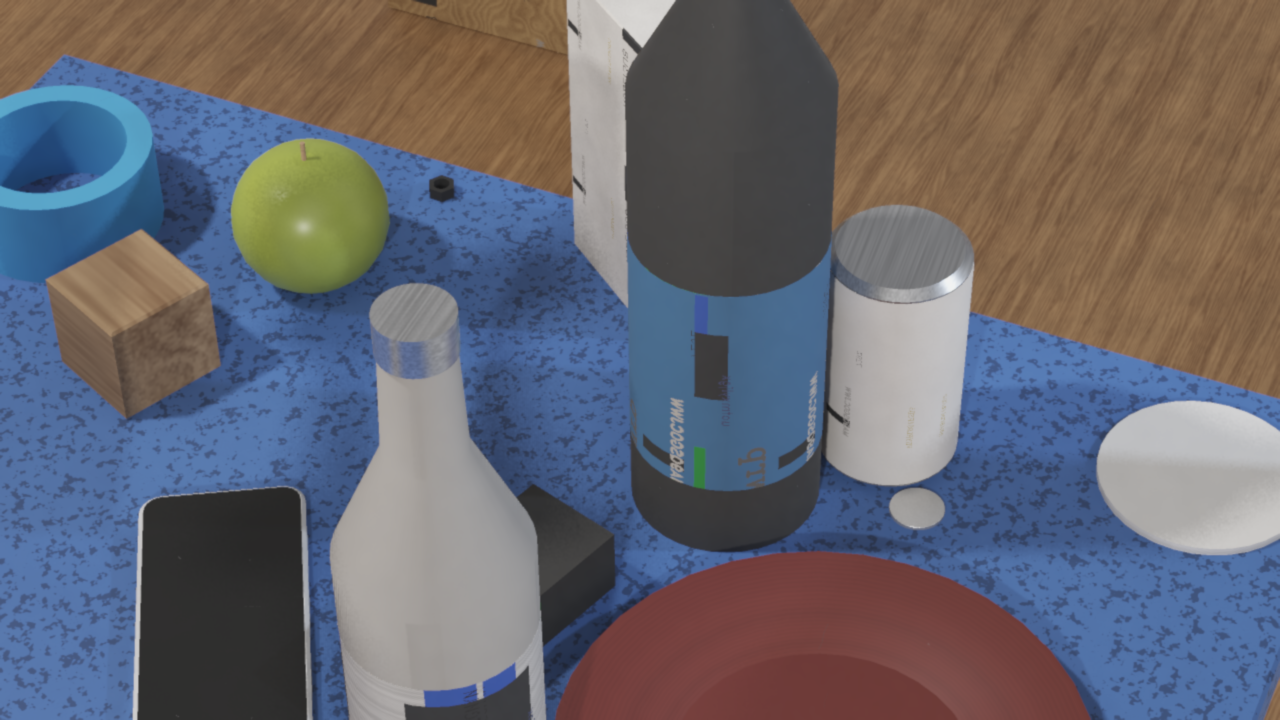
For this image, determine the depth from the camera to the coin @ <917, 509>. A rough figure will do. roughly 1.3 m
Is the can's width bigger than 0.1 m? nope
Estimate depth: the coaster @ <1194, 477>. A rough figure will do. roughly 1.3 m
